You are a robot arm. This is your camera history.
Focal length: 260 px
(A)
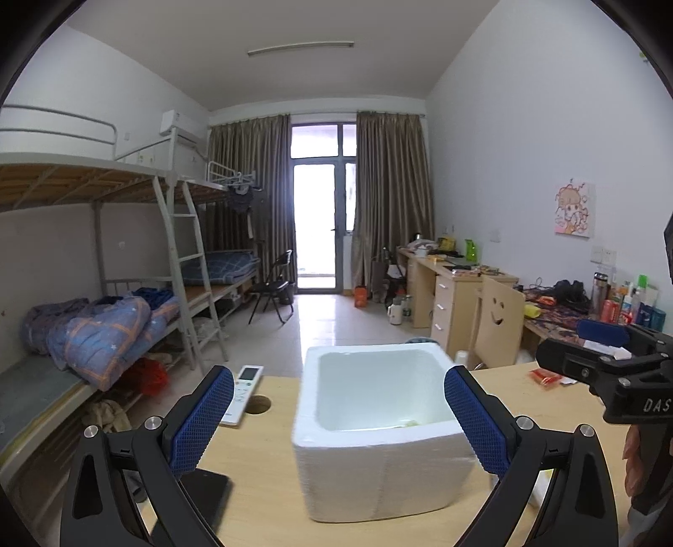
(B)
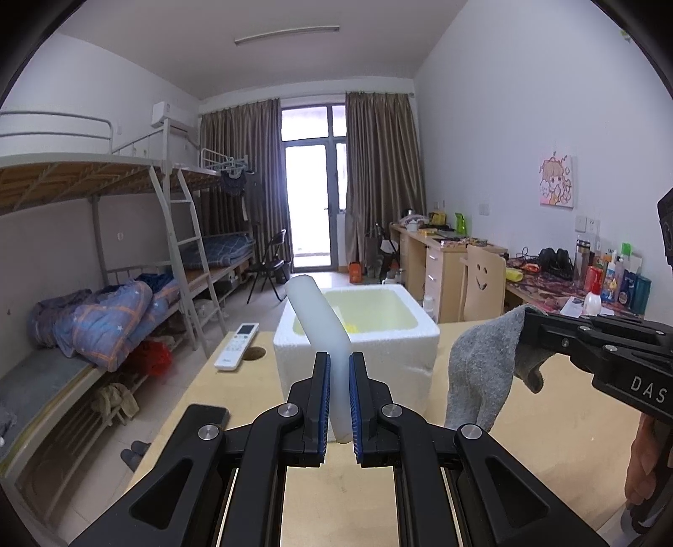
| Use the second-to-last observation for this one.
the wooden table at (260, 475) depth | 282 mm. |
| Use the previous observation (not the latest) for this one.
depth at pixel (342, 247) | 3723 mm. |
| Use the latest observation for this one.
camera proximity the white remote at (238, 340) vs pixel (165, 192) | The white remote at (238, 340). |
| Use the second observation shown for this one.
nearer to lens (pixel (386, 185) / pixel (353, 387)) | Pixel (353, 387). |
